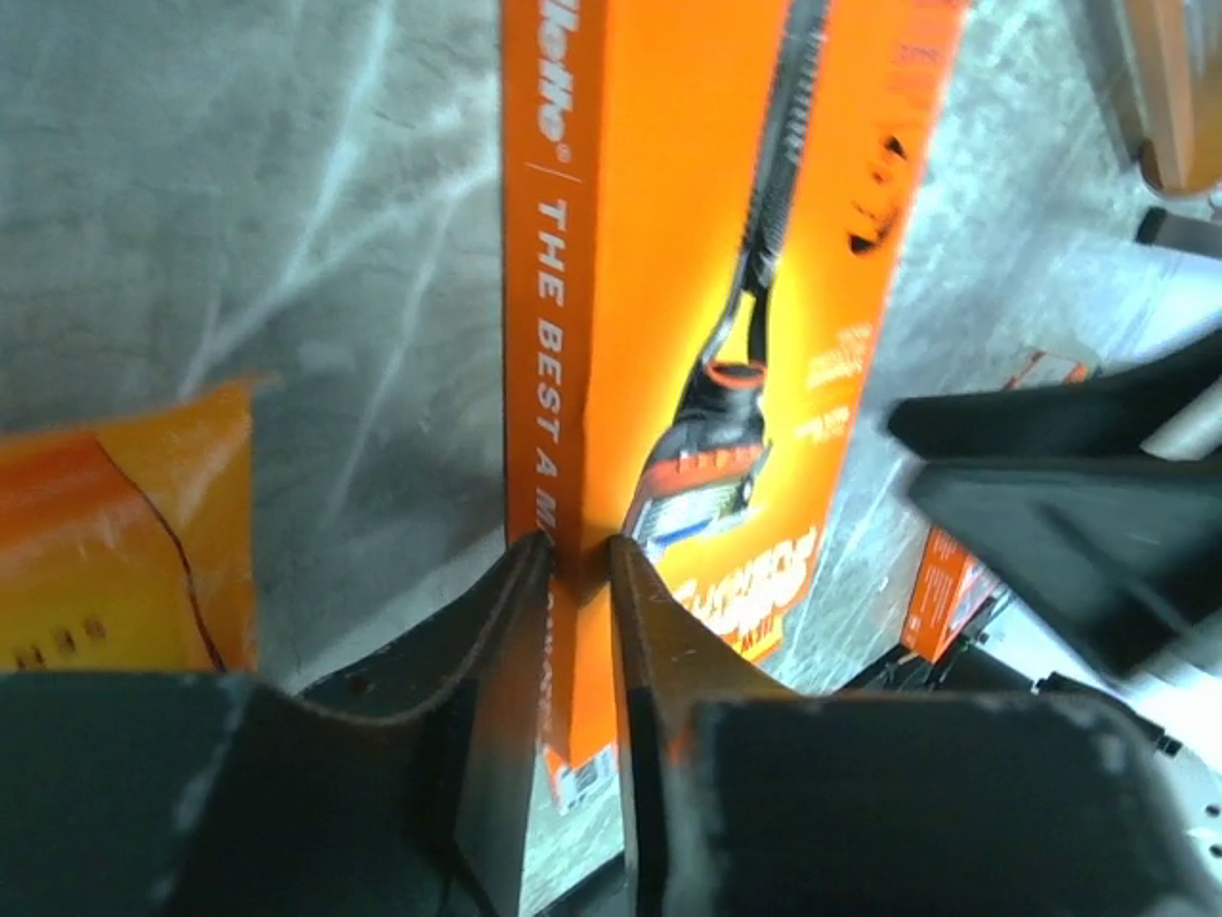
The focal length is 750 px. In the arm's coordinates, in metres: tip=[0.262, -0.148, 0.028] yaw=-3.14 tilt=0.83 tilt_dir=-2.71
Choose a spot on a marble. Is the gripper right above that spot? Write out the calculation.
Marble: pixel (252, 186)
Where the gripper would land: (578, 552)
Offset right in the picture ≈ -0.040 m
Offset up in the picture ≈ 0.074 m
Picture right, in the arm's axes = (cos(yaw), sin(yaw)) = (cos(-3.14), sin(-3.14)) = (-1.000, -0.002)
Picture up, in the arm's axes = (-sin(yaw), cos(yaw)) = (0.002, -1.000)
Move = offset right × picture right + offset up × picture up = -0.040 × (-1.000, -0.002) + 0.074 × (0.002, -1.000) = (0.040, -0.074) m
New position = tip + move = (0.262, -0.148) + (0.040, -0.074) = (0.302, -0.222) m
Length of the move = √(0.040² + (-0.074)²) = 0.084 m
Lined up (within 0.02 m)? 0.084 ≥ 0.02, so no
